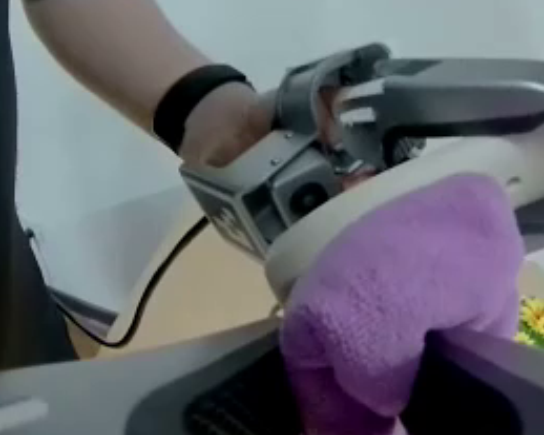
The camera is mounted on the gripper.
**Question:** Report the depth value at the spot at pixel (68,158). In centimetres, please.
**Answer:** 79.6

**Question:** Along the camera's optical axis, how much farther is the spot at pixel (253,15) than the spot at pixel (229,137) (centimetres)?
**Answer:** 36.0

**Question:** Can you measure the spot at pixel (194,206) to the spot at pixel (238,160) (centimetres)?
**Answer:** 53.2

